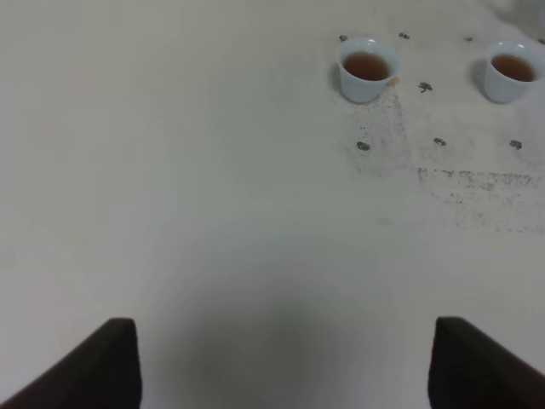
<question>Which is further off, the spot at pixel (257,21) or the spot at pixel (215,236)?</question>
<answer>the spot at pixel (257,21)</answer>
<question>When you look at this picture and think about how far things are from the camera, which would you say is nearer, the spot at pixel (404,20) or the spot at pixel (257,123)?</question>
<answer>the spot at pixel (257,123)</answer>
<question>Give an estimate of the distance between the spot at pixel (404,20) and the spot at pixel (387,117).</question>
<answer>14.8 centimetres</answer>
<question>The spot at pixel (133,267) is how far from the camera?</question>
<answer>36.5 centimetres</answer>
<question>What distance is the spot at pixel (387,117) from the camera at?</question>
<answer>47.3 centimetres</answer>
<question>the depth at the spot at pixel (215,134)?</question>
<answer>44.5 centimetres</answer>
<question>dist the spot at pixel (215,134) to the spot at pixel (257,21)?</question>
<answer>16.1 centimetres</answer>
<question>Next, the distance between the spot at pixel (215,236) and the spot at pixel (257,123).</question>
<answer>12.2 centimetres</answer>
